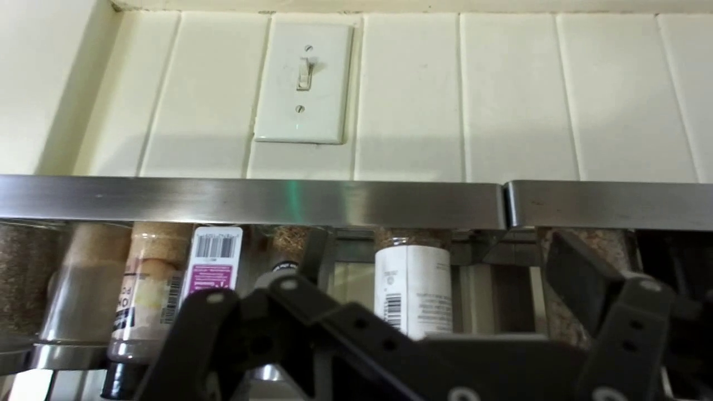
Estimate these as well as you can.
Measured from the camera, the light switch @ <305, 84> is 332 millimeters away.
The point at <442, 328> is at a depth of 198 millimeters.
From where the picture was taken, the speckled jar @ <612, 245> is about 196 millimeters away.
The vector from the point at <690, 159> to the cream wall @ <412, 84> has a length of 211 millimeters.
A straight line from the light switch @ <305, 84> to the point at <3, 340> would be 256 millimeters long.
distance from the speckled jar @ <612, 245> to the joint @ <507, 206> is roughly 51 millimeters
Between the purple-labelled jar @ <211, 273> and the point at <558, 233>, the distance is 178 millimeters.
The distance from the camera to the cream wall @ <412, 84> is 333 millimeters.
